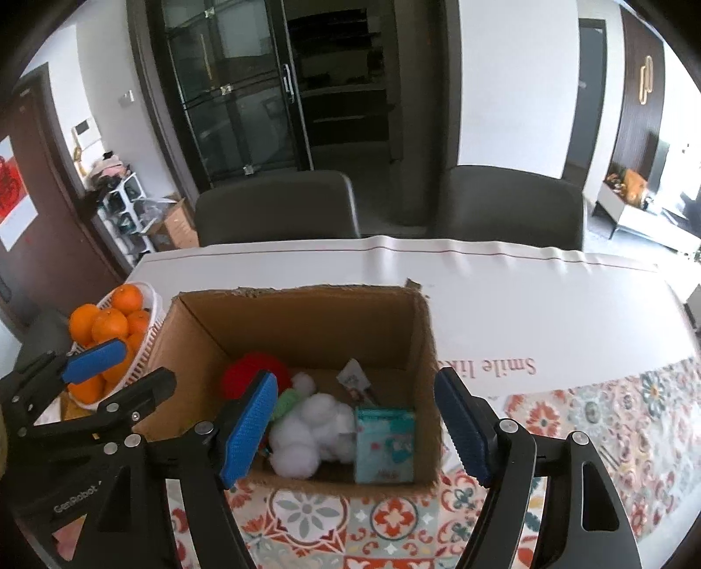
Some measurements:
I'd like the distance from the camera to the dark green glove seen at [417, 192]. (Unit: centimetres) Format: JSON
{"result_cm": null}
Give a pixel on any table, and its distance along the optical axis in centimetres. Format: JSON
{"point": [503, 306], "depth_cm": 36.7}
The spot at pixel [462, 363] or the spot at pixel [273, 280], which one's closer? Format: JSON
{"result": "spot at pixel [462, 363]"}
